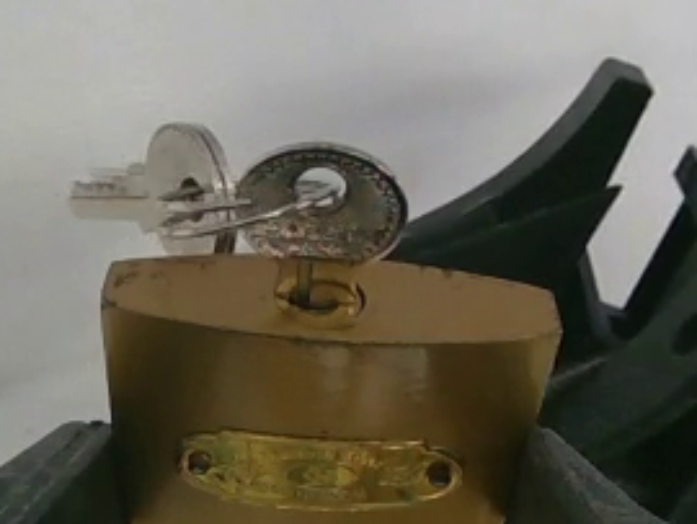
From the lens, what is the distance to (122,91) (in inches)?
13.72

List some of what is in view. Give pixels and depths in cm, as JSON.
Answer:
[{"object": "silver key", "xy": [318, 197], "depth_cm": 13.1}, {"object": "brass padlock", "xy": [326, 385], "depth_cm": 12.1}]

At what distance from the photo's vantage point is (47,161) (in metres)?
0.333

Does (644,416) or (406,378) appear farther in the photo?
(644,416)

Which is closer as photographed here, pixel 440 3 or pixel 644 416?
pixel 644 416

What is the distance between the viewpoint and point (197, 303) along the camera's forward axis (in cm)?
12.4

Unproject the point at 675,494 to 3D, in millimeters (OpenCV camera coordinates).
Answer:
(51, 36, 156)

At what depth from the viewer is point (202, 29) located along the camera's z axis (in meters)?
0.368

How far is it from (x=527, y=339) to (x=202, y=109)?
0.861 ft

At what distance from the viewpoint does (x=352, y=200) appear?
0.429 ft

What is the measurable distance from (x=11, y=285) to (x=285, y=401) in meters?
0.227

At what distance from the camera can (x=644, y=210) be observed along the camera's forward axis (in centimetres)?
51.7

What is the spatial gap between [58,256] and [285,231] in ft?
0.728

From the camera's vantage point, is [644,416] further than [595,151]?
No

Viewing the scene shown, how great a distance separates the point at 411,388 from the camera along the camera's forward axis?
122mm

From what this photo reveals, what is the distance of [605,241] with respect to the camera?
1.634ft

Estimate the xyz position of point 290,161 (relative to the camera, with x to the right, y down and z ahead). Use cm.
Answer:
(-0.7, -1.3, 13.1)

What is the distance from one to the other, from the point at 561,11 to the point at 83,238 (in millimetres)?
259
